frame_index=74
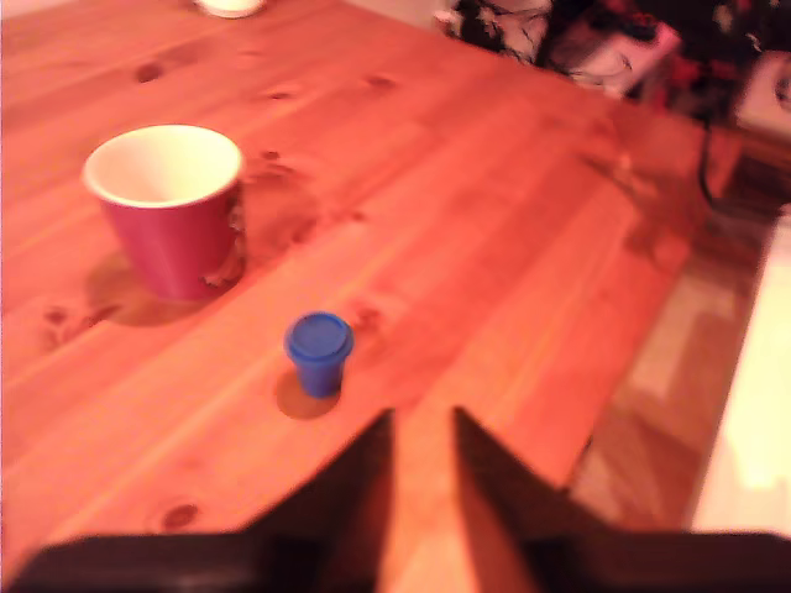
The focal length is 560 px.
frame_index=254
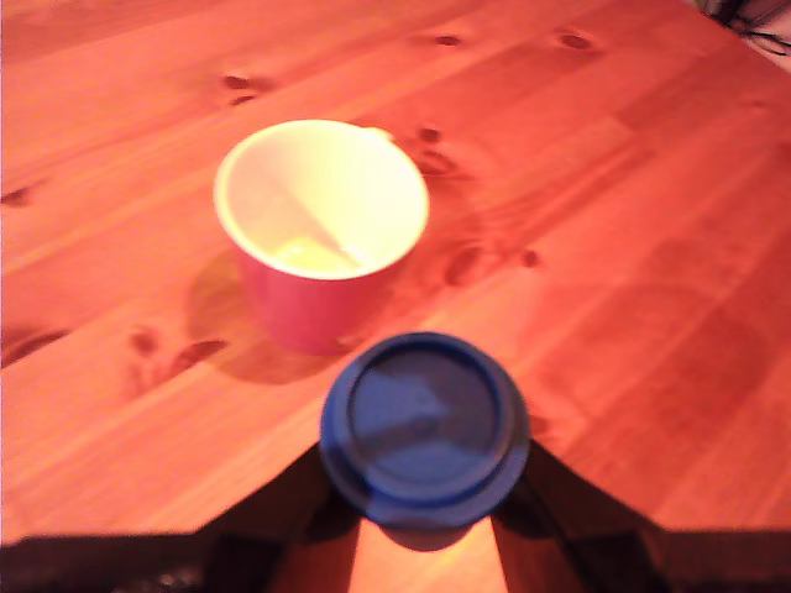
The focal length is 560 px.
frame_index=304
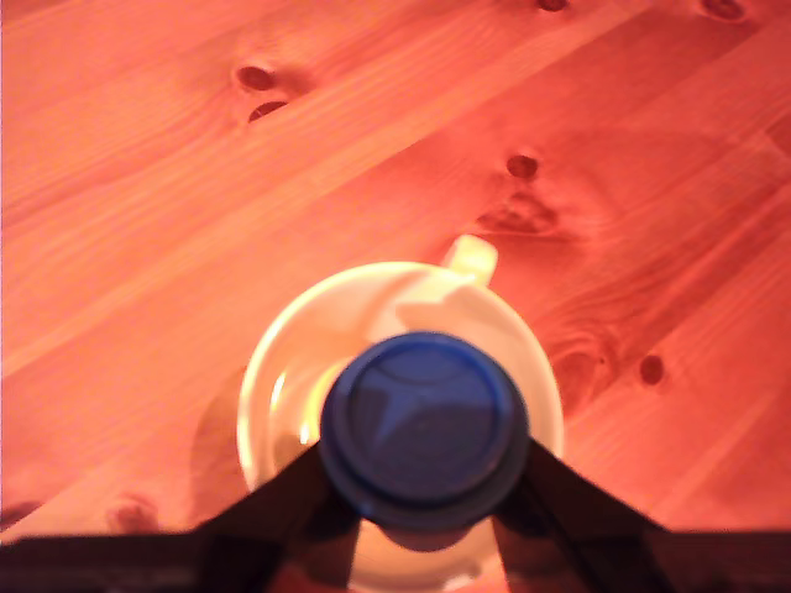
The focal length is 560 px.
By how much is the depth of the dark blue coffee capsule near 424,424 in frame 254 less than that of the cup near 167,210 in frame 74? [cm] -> 20.0 centimetres
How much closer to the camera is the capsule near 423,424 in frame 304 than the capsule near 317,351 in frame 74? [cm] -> 19.7 centimetres
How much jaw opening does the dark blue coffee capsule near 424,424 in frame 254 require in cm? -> 3.5 centimetres
